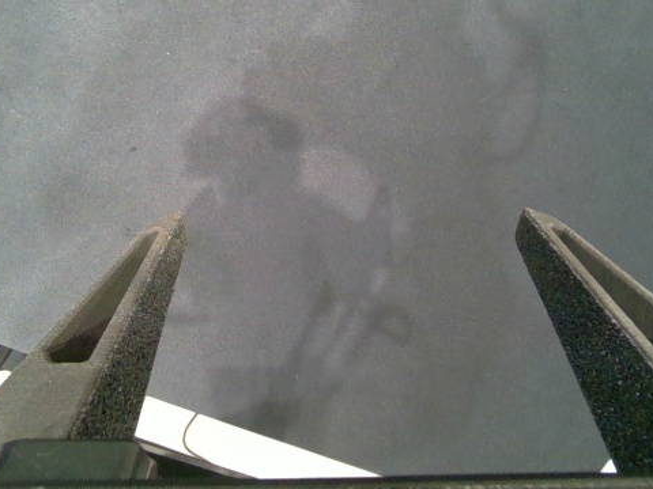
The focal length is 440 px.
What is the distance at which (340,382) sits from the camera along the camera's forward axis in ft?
0.96

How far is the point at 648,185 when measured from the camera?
288mm

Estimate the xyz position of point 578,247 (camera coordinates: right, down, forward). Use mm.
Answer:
(61, 1, 107)

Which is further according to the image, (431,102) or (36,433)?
(431,102)

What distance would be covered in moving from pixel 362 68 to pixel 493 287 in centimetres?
16.1

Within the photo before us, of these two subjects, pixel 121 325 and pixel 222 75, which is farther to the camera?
pixel 222 75

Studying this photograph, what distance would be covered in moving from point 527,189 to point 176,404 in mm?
259

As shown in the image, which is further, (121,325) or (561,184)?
(561,184)

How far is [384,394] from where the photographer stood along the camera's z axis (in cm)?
30.2

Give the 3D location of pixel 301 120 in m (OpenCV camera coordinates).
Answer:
(-0.014, -0.068, 0.243)

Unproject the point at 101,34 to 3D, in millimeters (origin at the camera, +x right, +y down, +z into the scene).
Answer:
(-112, -105, 216)

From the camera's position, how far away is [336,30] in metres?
0.23

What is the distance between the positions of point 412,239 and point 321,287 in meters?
0.06

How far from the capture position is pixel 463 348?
30.1cm

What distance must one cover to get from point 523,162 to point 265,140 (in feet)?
0.51

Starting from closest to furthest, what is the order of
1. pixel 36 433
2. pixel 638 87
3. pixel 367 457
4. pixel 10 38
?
pixel 36 433
pixel 10 38
pixel 638 87
pixel 367 457

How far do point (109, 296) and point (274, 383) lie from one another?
8.31 inches

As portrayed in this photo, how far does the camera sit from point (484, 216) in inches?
10.88

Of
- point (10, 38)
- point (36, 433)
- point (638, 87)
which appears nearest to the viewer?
point (36, 433)

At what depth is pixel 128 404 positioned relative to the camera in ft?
0.28

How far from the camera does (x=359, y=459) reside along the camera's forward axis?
0.31 metres

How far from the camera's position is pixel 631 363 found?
8.1 centimetres

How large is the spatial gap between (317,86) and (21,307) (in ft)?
0.69
